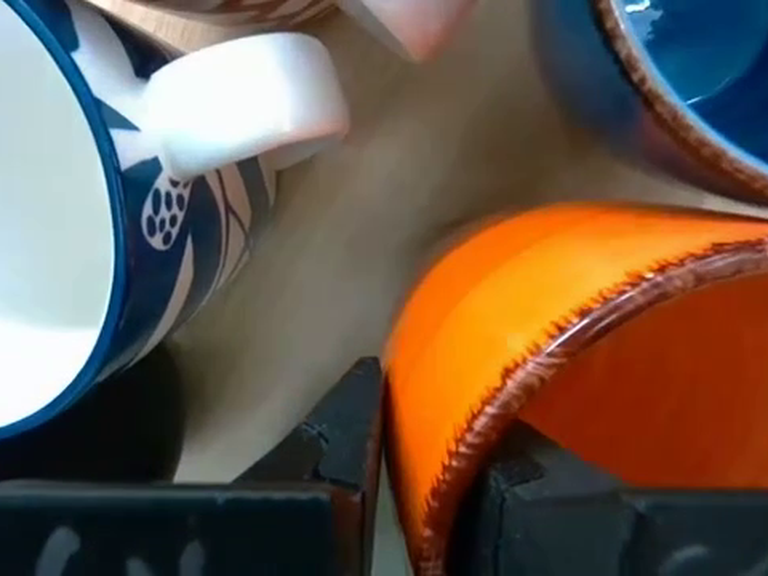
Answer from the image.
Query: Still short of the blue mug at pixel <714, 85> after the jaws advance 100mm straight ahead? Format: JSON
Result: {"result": false}
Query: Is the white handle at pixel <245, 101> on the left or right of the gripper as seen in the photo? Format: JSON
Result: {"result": "left"}
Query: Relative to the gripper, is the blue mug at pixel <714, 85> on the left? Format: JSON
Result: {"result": false}
